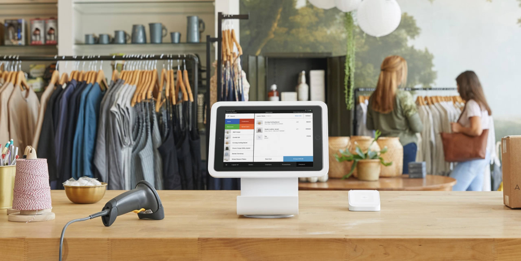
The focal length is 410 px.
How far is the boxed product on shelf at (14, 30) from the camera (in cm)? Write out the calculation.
Endpoints: (14, 18), (14, 45)
True size ≈ 26.2 cm
Size in pixels = 45 - 18 = 27 px
Distance = focal length · true size / size in pixels = 410 · 26.2 / 27 = 397.9 cm
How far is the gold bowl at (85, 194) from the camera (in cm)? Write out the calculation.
Endpoints: (64, 190), (106, 187)
True size ≈ 13.5 cm
Size in pixels = √((106 - 64)² + (190 - 187)²) = 42 px
Distance = focal length · true size / size in pixels = 410 · 13.5 / 42 = 131.8 cm
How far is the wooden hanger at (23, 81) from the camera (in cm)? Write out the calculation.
Endpoints: (19, 70), (27, 91)
True size ≈ 14.9 cm
Size in pixels = √((27 - 19)² + (91 - 70)²) = 22 px
Distance = focal length · true size / size in pixels = 410 · 14.9 / 22 = 277.7 cm
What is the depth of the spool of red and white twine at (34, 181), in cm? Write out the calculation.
Endpoints: (31, 159), (31, 210)
True size ≈ 13.5 cm
Size in pixels = 210 - 159 = 51 px
Distance = focal length · true size / size in pixels = 410 · 13.5 / 51 = 108.5 cm
